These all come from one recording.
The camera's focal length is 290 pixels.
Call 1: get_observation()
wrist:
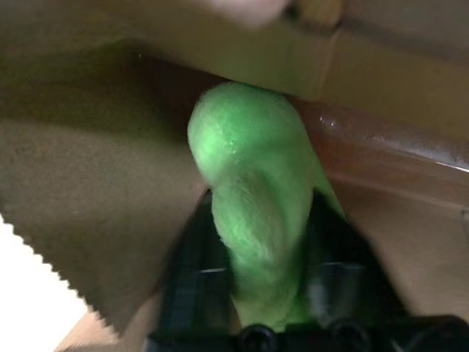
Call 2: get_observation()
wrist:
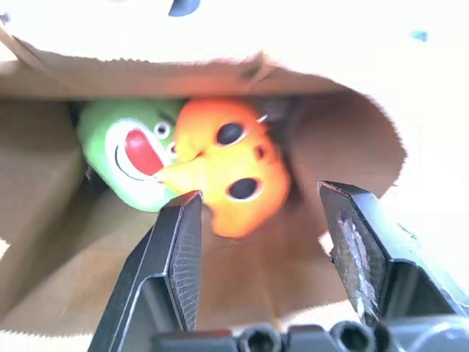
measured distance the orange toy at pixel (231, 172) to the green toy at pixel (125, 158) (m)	0.07
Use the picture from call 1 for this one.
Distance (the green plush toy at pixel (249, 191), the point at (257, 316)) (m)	0.03
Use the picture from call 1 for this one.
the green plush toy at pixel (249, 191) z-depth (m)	0.07
